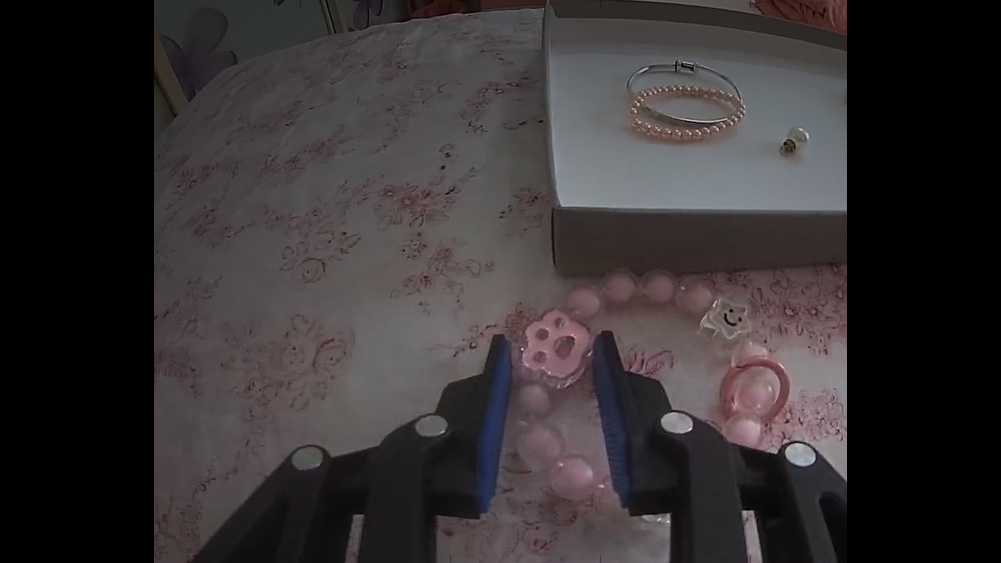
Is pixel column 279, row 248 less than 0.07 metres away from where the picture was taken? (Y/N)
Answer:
N
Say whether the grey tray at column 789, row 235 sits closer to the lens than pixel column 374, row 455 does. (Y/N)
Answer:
N
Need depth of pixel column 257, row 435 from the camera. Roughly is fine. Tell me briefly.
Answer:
Roughly 0.12 metres.
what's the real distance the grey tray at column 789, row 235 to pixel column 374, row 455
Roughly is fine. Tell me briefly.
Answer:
Somewhere around 0.14 metres.
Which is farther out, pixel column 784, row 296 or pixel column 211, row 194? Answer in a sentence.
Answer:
Pixel column 211, row 194 is farther.
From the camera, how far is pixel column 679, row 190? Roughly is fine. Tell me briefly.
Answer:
Approximately 0.16 metres.
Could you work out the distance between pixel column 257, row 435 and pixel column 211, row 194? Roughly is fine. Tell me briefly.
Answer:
Looks like 0.17 metres.
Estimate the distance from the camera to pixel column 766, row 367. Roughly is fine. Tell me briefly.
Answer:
0.11 metres.
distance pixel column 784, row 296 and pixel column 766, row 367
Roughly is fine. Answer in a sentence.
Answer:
I get 0.04 metres.
